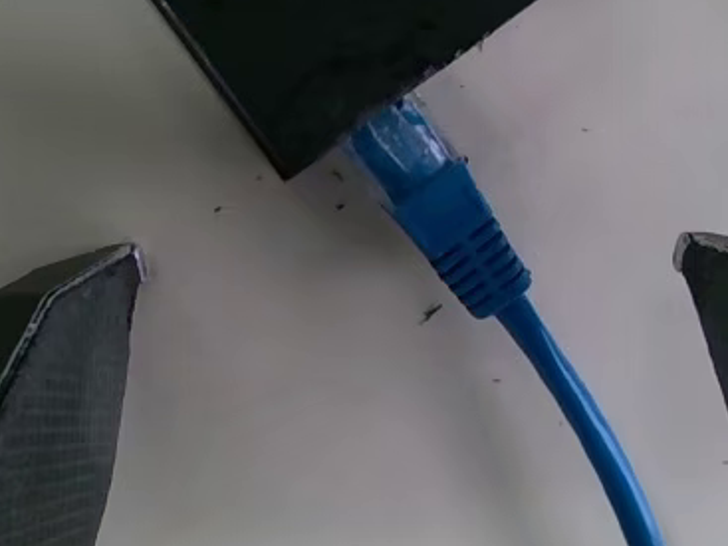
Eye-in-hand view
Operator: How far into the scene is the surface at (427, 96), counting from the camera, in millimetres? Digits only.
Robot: 106
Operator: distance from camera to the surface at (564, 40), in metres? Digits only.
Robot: 0.107
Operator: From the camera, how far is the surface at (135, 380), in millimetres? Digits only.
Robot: 104
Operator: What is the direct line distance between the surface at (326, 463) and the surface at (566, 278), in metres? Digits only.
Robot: 0.044
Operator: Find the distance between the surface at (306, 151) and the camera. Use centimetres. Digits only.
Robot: 8.9
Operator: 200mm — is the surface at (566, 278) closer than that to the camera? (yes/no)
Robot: Yes
